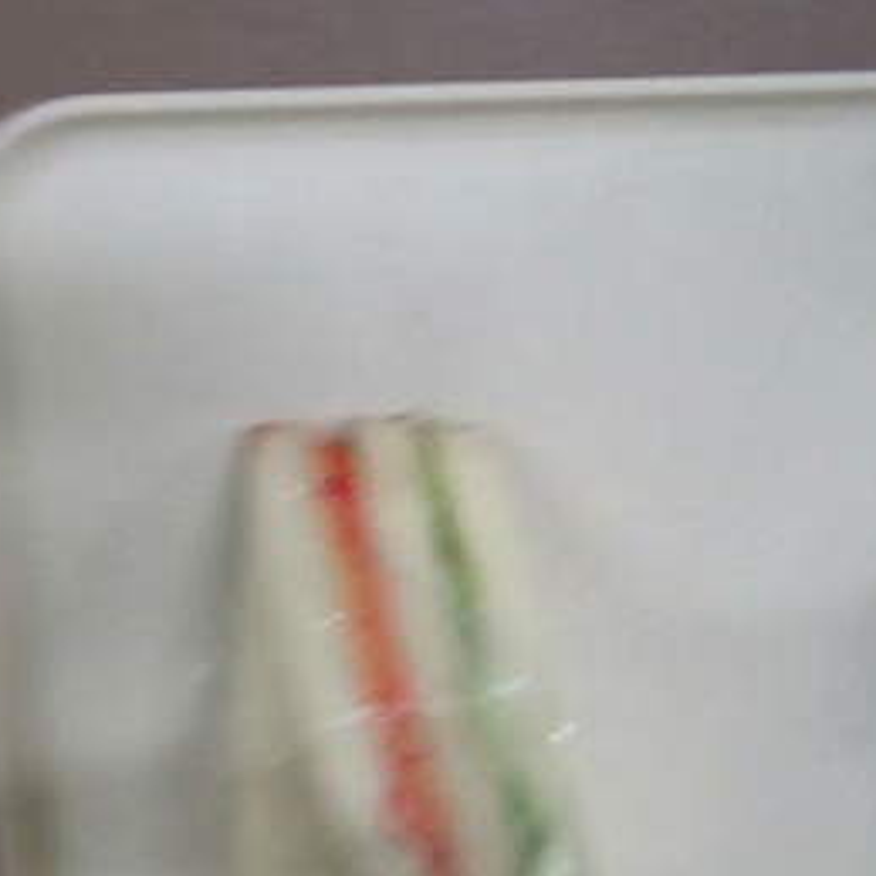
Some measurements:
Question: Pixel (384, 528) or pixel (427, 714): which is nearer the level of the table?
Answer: It's pixel (384, 528).

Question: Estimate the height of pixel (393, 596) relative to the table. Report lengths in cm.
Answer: Its height is 3.1 centimeters.

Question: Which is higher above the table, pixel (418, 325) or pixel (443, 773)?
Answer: It's pixel (443, 773).

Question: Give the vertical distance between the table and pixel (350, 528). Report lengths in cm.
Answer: Its height is 2.2 centimeters.

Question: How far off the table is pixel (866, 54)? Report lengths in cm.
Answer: It's 0.0 centimeters up.

